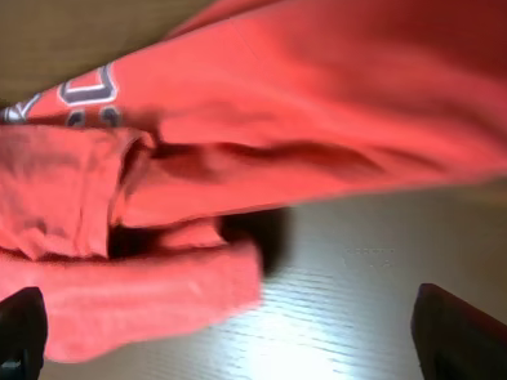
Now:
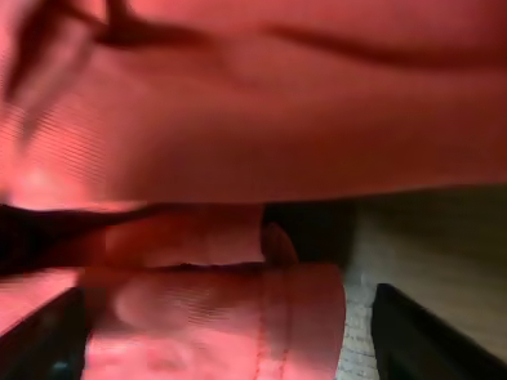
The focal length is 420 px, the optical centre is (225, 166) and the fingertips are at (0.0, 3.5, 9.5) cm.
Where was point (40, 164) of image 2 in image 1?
[133, 207]
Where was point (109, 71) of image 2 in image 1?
[156, 169]
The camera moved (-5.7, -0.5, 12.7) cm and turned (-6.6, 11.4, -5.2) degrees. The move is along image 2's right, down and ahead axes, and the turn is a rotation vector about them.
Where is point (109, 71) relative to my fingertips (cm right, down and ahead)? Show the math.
Match in image 1: (156, 169)
Lens distortion: small
Corrected for the turn = (156, 169) rotated by (6.6, -11.4, 5.2) degrees = (68, 109)
Parallax in x = 68 - 109 = -41 px
Pixels from centre = 68 - 225 = -157 px
Depth = (focal length * move right - pixels from centre * move ahead) / parallax = (420 * (-5.7) - (-157) * 12.7) / (-41) = (-2394 - (-1993.9)) / (-41) = -400.1 / (-41) = 9.8 cm
Right of the camera = (x - centre x) * depth / focal length = (109 - 225) * 9.8 / 420 = -2.7 cm
Down from the camera = (y - centre y) * depth / focal length = (71 - 166) * 9.8 / 420 = -2.2 cm
From the fingertips = (right, down, depth) - fingertips = (-2.7, -2.2, 9.8) - (0.0, 3.5, 9.5) = (-2.7, -5.7, 0.3) cm
Between the fingers? no
